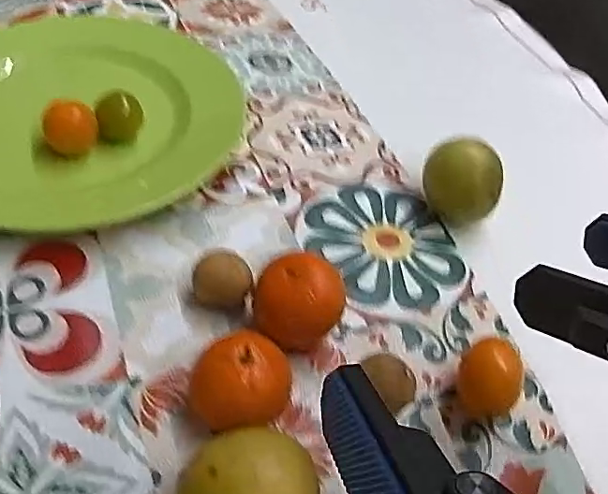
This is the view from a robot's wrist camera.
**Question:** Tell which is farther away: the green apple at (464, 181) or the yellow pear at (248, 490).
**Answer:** That would be the green apple.

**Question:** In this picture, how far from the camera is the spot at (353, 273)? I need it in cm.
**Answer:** 29.4 cm, roughly.

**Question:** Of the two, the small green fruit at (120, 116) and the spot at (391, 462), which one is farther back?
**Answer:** The small green fruit at (120, 116).

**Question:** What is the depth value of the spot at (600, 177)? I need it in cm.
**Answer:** About 41.4 cm.

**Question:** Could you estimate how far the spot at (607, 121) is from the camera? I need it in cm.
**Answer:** That's 47.8 cm.

